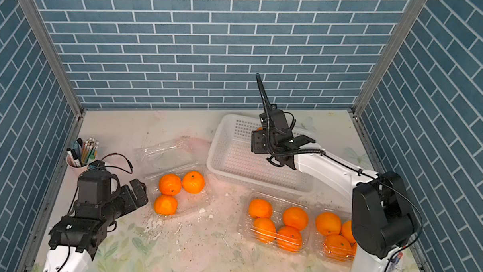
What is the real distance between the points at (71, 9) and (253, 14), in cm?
57.7
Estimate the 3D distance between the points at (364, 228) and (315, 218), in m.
0.389
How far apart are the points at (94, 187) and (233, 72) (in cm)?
72.7
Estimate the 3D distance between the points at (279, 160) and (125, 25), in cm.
67.2
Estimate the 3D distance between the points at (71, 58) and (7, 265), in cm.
69.8
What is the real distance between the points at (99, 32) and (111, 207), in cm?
64.1
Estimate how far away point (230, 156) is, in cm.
107.7
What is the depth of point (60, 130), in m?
1.146
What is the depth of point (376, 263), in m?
0.542
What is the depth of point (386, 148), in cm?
108.4
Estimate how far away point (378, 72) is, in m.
1.109
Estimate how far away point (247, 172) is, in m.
1.040
